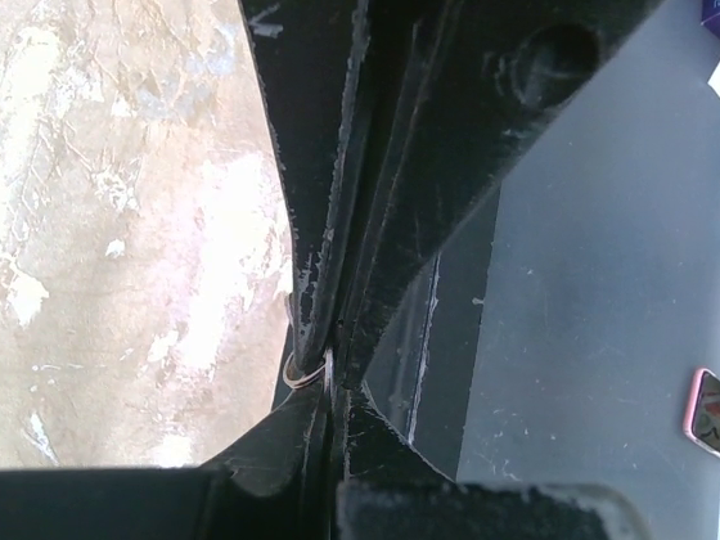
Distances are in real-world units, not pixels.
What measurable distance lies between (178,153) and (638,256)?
0.442 meters

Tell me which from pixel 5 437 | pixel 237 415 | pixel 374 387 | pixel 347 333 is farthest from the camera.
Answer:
pixel 374 387

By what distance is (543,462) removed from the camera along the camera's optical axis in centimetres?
41.1

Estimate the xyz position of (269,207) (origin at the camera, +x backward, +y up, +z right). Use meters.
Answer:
(-0.317, 0.039, -0.057)

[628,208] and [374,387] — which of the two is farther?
[628,208]

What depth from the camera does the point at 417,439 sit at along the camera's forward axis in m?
0.349

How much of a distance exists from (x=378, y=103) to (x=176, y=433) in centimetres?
26.5

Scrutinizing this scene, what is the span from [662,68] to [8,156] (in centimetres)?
61.0

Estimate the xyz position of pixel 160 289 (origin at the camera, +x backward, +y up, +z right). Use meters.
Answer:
(-0.280, -0.011, -0.112)

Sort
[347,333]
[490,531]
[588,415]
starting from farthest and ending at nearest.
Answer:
1. [588,415]
2. [347,333]
3. [490,531]

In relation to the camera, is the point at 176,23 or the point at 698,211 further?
the point at 698,211

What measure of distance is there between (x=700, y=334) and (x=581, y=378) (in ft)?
0.698

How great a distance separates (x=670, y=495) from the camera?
501 millimetres

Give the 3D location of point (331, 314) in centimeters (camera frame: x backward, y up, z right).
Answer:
(-9.3, -0.8, -0.5)

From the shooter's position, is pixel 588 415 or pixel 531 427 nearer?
pixel 531 427

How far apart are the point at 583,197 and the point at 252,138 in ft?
1.013

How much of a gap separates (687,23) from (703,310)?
332 mm

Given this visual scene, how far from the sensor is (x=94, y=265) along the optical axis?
265 millimetres

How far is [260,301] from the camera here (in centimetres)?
30.9

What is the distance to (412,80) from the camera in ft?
0.189

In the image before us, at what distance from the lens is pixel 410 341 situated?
0.355 meters

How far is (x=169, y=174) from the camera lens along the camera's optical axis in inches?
11.33

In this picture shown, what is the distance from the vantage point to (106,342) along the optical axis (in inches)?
10.41
